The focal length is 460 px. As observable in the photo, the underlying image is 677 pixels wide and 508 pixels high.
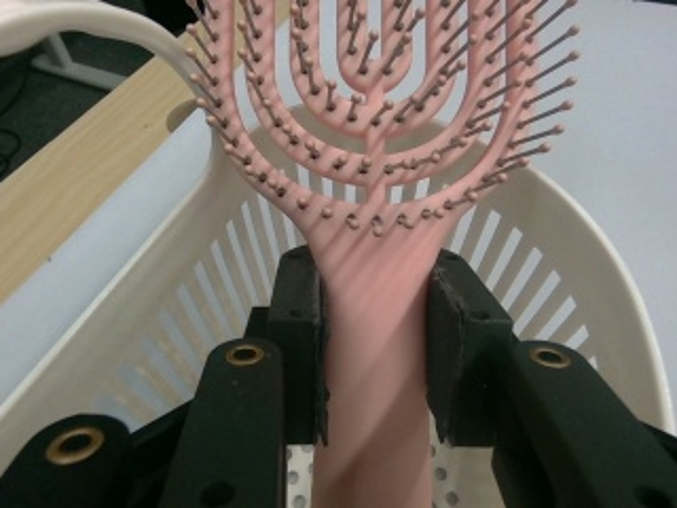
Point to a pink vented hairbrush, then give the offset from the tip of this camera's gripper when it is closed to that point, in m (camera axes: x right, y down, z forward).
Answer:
[377, 128], offset (-0.001, -0.027, -0.038)

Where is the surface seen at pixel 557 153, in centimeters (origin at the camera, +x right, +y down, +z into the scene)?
(13.2, -6.1, 27.8)

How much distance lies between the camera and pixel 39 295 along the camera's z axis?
0.706 feet

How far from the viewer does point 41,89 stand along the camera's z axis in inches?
55.93

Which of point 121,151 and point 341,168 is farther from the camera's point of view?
point 121,151

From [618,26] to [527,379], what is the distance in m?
0.398

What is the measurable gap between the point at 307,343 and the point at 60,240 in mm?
240

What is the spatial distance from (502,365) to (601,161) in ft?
0.815

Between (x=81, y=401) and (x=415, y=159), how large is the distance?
0.287 feet

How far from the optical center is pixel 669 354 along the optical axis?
20.0cm

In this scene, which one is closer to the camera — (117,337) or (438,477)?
(117,337)

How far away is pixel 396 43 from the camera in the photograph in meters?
0.075

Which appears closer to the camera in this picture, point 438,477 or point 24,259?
point 438,477

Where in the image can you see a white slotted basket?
(578, 276)

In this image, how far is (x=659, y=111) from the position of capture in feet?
0.974

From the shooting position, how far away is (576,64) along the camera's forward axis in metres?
0.328

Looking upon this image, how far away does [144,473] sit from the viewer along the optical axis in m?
0.062

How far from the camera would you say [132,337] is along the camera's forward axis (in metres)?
0.108

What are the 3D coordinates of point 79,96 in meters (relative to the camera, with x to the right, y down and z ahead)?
(-0.810, -0.493, 1.399)
